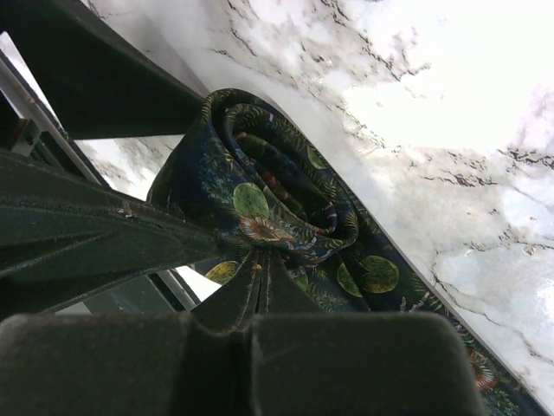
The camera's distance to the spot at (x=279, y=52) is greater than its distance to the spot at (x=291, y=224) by 20mm.
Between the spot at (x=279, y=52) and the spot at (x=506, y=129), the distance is 93mm.
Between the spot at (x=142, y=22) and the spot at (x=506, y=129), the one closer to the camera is the spot at (x=506, y=129).
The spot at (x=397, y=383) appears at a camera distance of 29mm.
